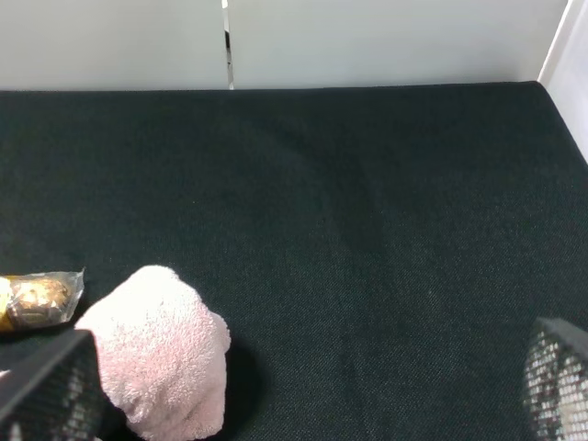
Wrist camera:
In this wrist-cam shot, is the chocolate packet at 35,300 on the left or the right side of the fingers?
left
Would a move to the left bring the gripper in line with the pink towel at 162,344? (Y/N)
Y
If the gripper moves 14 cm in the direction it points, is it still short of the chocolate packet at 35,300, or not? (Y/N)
Y
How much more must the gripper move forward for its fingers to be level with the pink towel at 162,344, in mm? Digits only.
194
